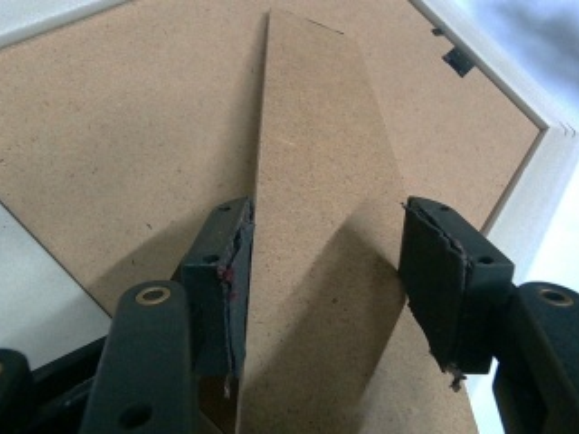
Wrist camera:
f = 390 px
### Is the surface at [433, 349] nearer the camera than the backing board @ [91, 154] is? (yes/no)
yes

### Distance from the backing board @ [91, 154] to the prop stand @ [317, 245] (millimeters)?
70

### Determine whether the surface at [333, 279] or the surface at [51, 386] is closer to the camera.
surface at [51, 386]

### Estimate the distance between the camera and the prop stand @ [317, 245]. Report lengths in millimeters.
93

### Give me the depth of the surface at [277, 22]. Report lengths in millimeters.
154

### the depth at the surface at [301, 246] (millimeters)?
91

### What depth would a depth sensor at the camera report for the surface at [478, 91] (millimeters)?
192

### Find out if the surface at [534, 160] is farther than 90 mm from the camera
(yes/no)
yes

